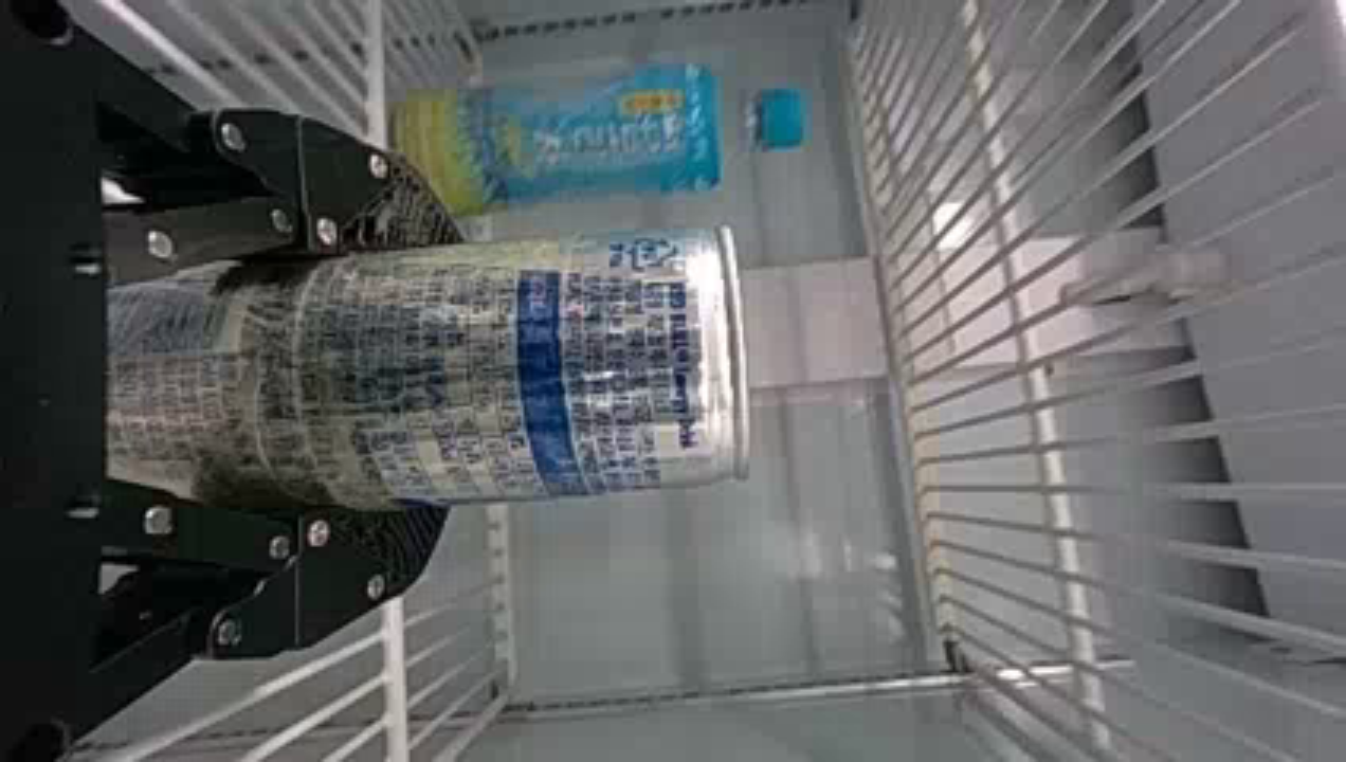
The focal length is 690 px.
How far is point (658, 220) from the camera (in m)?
0.505
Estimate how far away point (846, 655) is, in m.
0.445
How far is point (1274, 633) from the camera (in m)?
0.172
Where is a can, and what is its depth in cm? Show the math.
Position in the image: (436, 376)
Endpoints: (414, 252), (434, 505)
Apparent size = √((434 - 414)² + (505 - 252)²) = 254 px
Actual size ≈ 5.1 cm
Distance from the camera = focal length · actual size / apparent size = 690 · 5.1 / 254 = 13.9 cm
